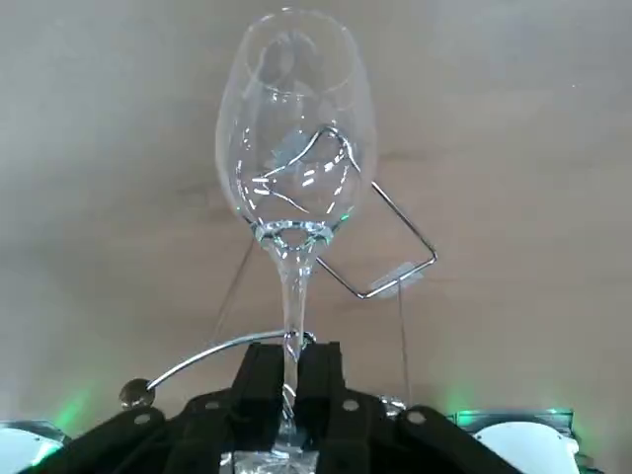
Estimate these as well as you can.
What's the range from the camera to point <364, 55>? 32.7 centimetres
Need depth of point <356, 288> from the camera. 49.4 centimetres
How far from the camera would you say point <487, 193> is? 39.1 centimetres
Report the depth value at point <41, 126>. 40.4 centimetres
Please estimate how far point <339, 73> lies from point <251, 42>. 7.9 centimetres
